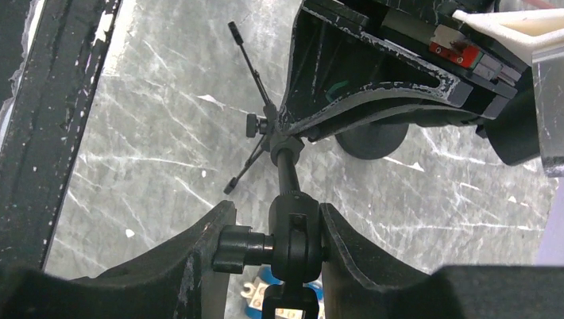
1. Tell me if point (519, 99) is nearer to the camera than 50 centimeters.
yes
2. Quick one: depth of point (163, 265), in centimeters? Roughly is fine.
8 centimeters
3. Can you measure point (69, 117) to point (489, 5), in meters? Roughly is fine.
0.39 meters
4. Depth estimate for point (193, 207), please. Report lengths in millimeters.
410 millimeters
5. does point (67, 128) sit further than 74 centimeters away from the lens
no
